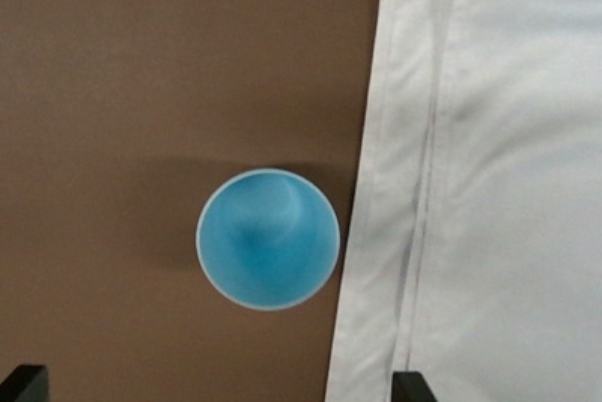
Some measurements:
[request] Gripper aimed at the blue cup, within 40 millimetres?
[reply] yes
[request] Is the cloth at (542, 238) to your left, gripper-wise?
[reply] no
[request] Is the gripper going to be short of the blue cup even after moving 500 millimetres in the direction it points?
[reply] no
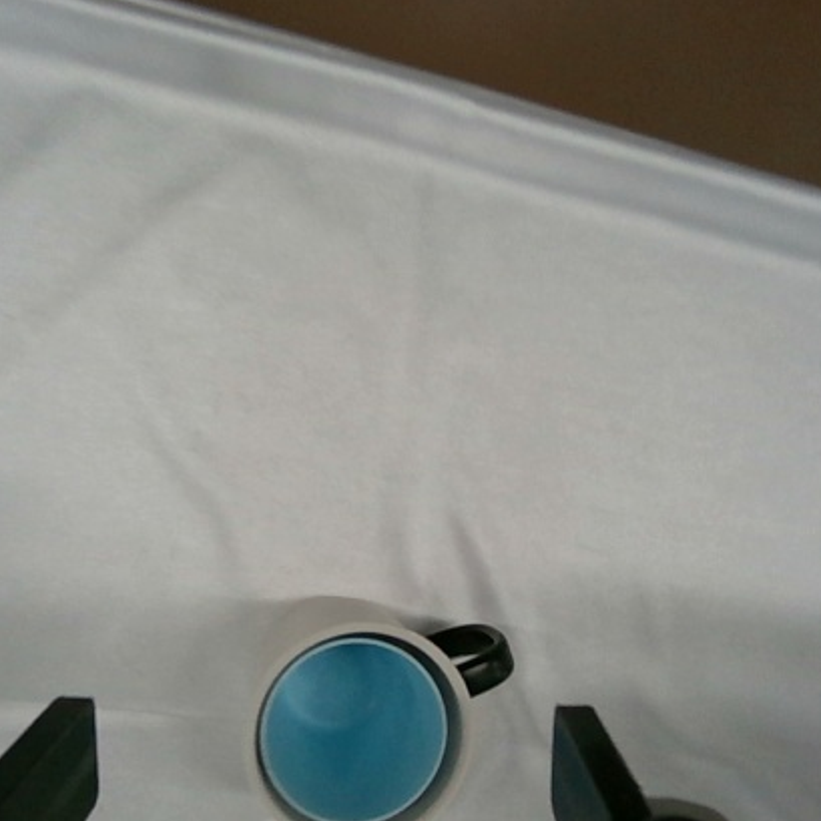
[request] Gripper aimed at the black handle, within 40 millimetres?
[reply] no
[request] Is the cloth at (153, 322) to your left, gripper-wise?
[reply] yes
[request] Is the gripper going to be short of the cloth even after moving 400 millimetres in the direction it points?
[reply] no
